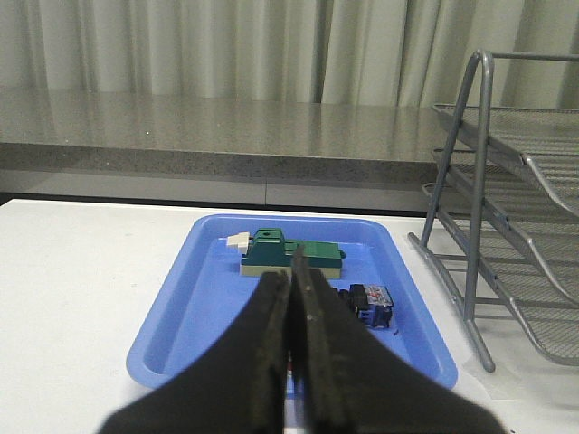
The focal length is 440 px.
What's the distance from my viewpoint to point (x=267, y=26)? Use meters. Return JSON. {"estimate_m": 1.26}
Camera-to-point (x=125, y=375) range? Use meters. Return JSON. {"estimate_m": 0.38}
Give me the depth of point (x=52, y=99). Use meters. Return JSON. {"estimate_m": 1.15}
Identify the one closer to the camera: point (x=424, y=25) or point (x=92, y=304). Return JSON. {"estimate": "point (x=92, y=304)"}
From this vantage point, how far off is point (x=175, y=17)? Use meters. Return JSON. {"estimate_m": 1.31}
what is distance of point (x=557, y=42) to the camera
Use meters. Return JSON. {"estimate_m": 1.27}
